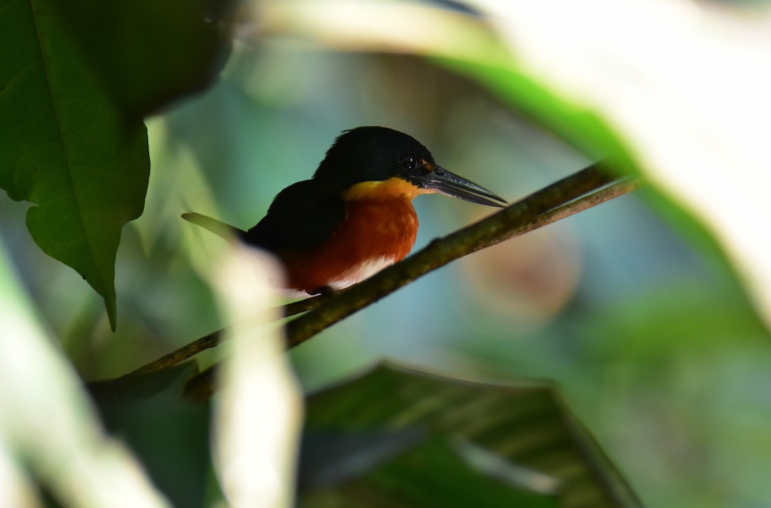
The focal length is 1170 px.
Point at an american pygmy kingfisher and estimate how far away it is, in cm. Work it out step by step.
Position in the image: (351, 210)
Opposite edges: (226, 237), (443, 168)
Span in the image = √((443 − 226)² + (237 − 168)²) = 228 px
Real span ≈ 7.1 cm
Distance from the camera = focal length × real span ÷ span in the image = 1170 × 7.1 ÷ 228 = 36.4 cm
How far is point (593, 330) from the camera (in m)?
0.478
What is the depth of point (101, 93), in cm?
25.7
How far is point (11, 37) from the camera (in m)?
0.255
